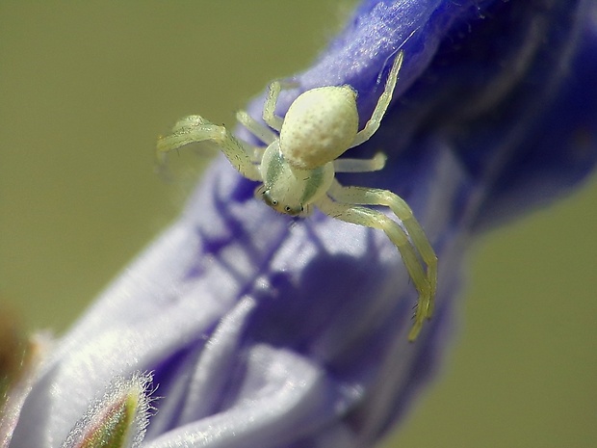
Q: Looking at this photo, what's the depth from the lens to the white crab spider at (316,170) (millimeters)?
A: 63
